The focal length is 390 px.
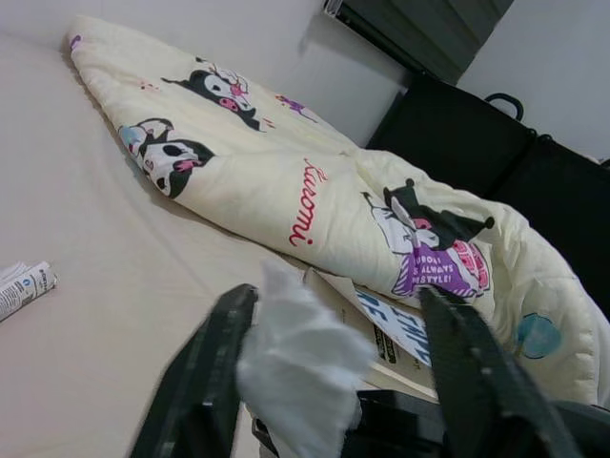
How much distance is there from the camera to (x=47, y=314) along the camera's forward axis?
28.6 cm

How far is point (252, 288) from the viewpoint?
9.9 centimetres

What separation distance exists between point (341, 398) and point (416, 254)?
50.0 centimetres

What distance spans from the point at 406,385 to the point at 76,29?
2.673 feet

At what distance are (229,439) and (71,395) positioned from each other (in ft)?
0.772

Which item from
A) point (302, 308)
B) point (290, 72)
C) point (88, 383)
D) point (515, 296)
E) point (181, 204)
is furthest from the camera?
point (290, 72)

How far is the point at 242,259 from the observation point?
472mm

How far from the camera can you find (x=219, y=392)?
0.228ft

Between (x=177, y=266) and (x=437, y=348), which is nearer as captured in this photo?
(x=437, y=348)

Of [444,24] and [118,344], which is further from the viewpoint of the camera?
[444,24]

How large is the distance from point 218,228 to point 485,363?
0.454m

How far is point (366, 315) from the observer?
1.469ft

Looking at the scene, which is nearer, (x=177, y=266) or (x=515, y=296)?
(x=177, y=266)

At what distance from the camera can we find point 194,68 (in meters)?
0.824

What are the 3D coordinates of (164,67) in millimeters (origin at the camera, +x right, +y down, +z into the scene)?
(-289, -322, 767)

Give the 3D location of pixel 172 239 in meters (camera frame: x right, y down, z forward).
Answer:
(-0.154, 0.012, 0.436)

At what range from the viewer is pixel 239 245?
49.2 cm

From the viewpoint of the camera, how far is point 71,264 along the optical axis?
334 mm

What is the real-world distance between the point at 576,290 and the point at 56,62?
936 mm

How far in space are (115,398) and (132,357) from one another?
0.035m

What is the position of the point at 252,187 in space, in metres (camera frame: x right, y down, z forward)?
(-0.073, -0.052, 0.490)

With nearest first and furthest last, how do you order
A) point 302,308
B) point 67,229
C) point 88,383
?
point 302,308, point 88,383, point 67,229

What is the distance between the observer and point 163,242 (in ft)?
1.390
